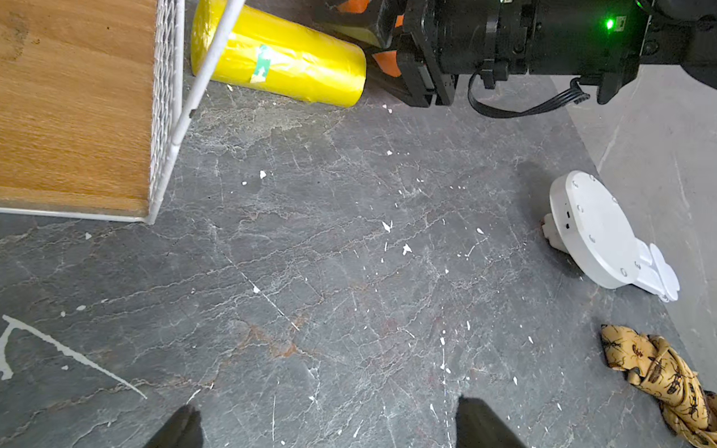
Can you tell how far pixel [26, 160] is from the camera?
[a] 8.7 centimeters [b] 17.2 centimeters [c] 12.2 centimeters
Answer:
[b] 17.2 centimeters
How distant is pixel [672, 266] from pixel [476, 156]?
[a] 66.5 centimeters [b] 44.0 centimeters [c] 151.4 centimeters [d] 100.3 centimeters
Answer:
[b] 44.0 centimeters
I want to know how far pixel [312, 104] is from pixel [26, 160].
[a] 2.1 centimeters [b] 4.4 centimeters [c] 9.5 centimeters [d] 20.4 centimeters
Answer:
[d] 20.4 centimeters
